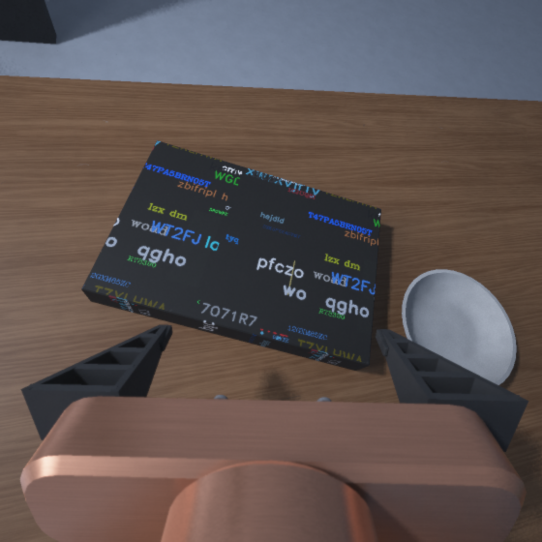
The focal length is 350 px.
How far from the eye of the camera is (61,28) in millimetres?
1316

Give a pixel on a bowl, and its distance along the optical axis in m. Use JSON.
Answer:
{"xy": [460, 323], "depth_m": 0.293}

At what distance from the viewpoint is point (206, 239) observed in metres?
0.256

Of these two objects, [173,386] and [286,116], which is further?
[286,116]

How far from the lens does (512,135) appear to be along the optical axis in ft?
1.402

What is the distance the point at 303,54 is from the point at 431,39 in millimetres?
788

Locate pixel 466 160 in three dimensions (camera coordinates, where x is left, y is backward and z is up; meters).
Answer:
(-0.222, -0.391, 0.126)

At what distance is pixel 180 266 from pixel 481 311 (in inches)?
9.96

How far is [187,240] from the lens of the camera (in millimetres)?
252

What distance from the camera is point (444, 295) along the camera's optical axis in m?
0.301

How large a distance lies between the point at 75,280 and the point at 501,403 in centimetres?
25.9

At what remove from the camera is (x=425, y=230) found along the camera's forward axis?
33.4 centimetres

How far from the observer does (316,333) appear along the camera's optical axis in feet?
0.793

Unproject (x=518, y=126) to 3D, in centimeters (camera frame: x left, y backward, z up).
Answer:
(-31.4, -43.8, 18.4)

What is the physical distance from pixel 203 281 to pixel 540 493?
0.944 feet

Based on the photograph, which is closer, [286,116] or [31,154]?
[31,154]

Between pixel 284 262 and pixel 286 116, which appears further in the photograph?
pixel 286 116

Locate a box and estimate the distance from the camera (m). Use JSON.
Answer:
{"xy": [243, 257], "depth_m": 0.256}

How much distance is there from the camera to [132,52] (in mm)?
1336
